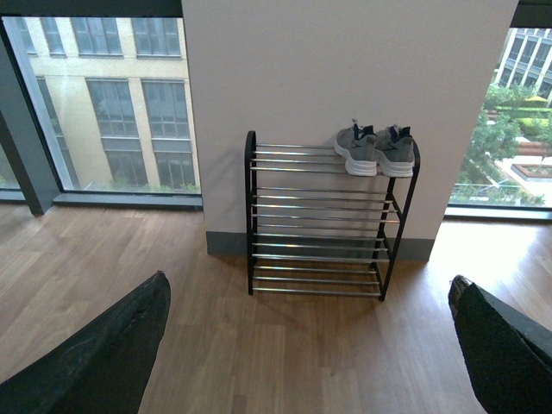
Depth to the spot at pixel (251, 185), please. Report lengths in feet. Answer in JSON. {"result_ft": 3.6}
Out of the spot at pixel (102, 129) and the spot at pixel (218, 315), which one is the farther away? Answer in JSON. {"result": "spot at pixel (102, 129)"}
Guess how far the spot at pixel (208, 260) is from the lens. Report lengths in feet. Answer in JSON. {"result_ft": 4.3}
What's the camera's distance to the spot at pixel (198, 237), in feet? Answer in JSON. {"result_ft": 4.7}
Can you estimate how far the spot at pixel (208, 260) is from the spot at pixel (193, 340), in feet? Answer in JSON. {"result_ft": 1.2}
